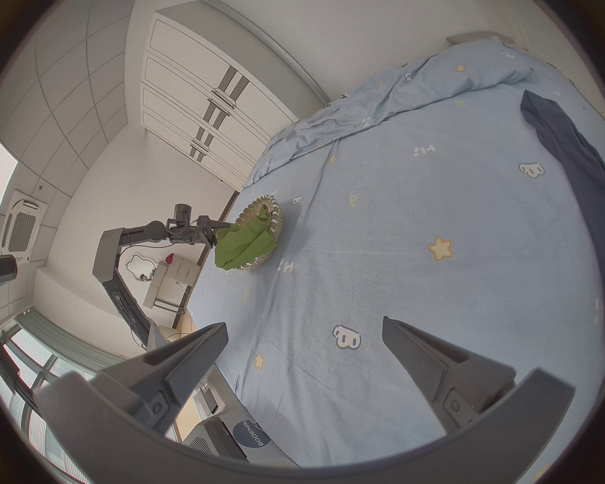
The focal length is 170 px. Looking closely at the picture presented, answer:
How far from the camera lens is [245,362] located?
1.188ft

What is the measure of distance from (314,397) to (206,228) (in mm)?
494

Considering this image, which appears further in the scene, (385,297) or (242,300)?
(242,300)

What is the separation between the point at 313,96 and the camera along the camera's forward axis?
1.20m

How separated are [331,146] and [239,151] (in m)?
1.40

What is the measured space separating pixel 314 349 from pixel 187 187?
3.49 m

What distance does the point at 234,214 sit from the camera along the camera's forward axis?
1084mm

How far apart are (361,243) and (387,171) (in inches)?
7.51

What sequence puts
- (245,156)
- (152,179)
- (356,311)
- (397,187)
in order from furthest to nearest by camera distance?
(152,179) → (245,156) → (397,187) → (356,311)

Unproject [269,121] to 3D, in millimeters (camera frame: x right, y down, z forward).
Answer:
(-263, -971, 1170)

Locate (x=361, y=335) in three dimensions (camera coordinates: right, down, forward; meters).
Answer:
(0.092, 0.144, 0.232)

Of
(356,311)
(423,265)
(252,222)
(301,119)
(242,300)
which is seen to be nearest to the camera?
(423,265)

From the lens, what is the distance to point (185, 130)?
142.9cm

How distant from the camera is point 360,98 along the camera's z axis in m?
0.52

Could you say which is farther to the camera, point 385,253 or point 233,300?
point 233,300

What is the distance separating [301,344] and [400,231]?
0.28 meters

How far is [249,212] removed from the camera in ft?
2.08

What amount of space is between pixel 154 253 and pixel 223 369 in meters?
3.27

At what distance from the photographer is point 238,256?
1.381 ft

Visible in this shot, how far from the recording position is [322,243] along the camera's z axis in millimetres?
388

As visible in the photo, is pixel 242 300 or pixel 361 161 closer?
pixel 361 161

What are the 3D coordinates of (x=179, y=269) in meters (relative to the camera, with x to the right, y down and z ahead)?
(-2.255, 0.504, 2.638)

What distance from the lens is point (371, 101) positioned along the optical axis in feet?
1.51
